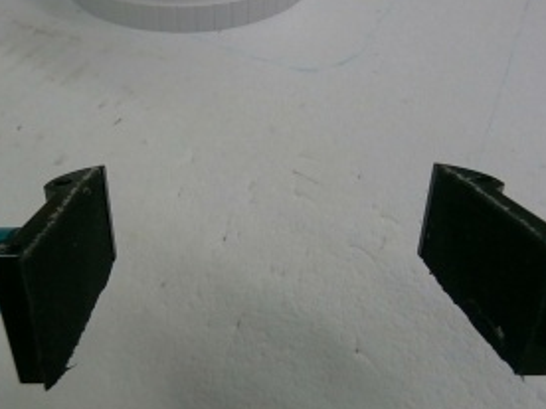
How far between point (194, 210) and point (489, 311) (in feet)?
0.342

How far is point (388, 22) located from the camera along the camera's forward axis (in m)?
0.256

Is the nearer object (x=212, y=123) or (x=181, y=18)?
(x=212, y=123)

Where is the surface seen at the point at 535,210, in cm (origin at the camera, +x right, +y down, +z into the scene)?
(10.0, 0.2, 17.4)

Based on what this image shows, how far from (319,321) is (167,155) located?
0.092 metres

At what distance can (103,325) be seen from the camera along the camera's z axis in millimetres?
130

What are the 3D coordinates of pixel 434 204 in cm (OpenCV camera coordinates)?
(3.7, 0.0, 10.5)

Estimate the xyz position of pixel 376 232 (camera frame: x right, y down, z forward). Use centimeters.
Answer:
(3.7, 1.0, 16.1)

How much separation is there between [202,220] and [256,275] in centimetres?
3.0

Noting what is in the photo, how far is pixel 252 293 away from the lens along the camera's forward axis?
141mm

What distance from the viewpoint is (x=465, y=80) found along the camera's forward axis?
22.6cm

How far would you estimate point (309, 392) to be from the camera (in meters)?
0.123

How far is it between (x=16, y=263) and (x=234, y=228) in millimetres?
95

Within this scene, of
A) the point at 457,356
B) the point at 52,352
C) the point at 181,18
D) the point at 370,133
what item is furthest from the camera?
the point at 181,18

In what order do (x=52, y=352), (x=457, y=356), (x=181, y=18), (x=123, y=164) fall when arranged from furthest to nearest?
(x=181, y=18)
(x=123, y=164)
(x=457, y=356)
(x=52, y=352)

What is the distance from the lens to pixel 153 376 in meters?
0.122

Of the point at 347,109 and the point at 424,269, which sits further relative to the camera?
the point at 347,109

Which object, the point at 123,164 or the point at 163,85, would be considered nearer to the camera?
the point at 123,164

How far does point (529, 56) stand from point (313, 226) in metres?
0.170

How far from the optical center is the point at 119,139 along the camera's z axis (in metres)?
0.182

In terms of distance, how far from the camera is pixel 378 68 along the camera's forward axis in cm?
22.7

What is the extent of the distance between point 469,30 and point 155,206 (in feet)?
0.682

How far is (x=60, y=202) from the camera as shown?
84 mm
